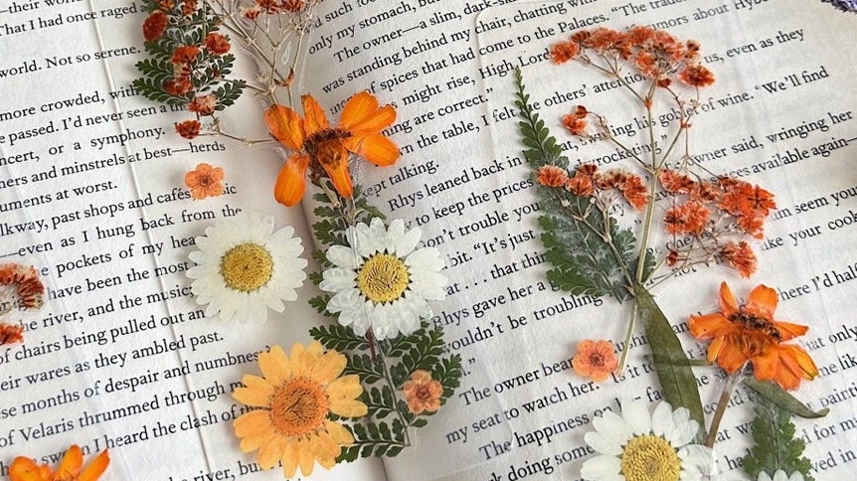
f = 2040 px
- distance camera to the clear laminated bookmark @ (716, 385): 0.354 meters
- the green leafy stem @ (604, 258) range from camera: 0.364 meters
- the spot at pixel (22, 114) depth estimate: 0.384 meters
- camera range to the spot at pixel (826, 404): 0.354 meters
- distance from camera to the spot at pixel (118, 84): 0.389 meters
- camera depth of the spot at pixel (533, 210): 0.370 meters
- range the clear laminated bookmark @ (716, 385) to the spot at pixel (22, 114): 0.136 meters
- spatial distance the green leafy stem @ (604, 258) to the spot at pixel (533, 210): 0.016 meters
